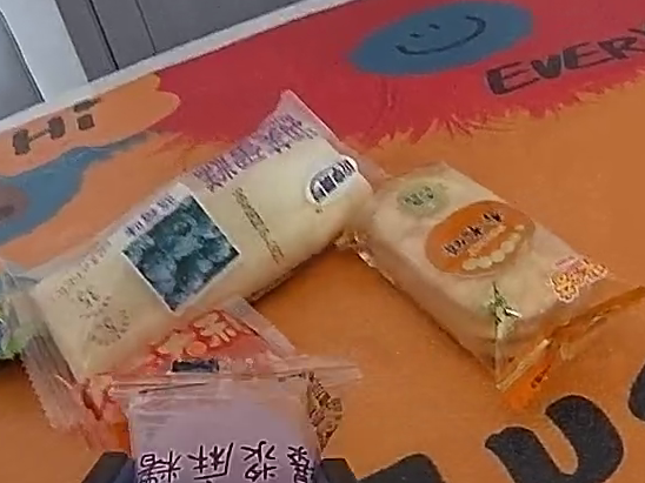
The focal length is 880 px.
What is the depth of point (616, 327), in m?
0.22
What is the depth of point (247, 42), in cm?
50.1
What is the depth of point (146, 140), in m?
0.43
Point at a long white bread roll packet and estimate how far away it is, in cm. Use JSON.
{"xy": [263, 207], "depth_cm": 27.2}
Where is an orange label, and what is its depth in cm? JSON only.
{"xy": [478, 239], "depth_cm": 22.9}
